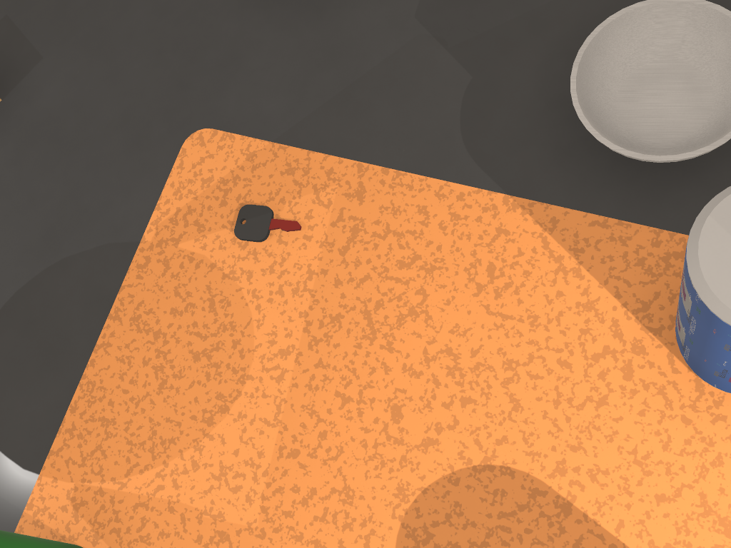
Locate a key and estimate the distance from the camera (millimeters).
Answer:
[260,223], 526 millimeters

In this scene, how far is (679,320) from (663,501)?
0.090 metres

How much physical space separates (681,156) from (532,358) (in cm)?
12.9

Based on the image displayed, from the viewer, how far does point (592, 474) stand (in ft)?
1.398

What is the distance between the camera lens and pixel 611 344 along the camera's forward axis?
0.443 metres

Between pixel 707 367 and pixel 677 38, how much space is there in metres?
0.193

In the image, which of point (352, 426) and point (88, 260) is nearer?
point (352, 426)

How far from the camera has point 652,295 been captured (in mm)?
445

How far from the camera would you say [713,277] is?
0.320 m

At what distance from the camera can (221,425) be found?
49.4cm

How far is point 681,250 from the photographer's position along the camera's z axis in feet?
1.469

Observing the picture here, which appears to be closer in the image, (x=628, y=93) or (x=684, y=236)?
(x=684, y=236)

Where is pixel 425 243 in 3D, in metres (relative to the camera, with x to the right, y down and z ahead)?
(0.035, -0.018, 0.492)

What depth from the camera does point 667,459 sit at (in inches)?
16.46

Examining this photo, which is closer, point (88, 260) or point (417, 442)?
point (417, 442)

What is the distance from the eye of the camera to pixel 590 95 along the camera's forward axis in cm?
47.3

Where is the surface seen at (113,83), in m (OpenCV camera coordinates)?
(-0.179, -0.135, 0.602)
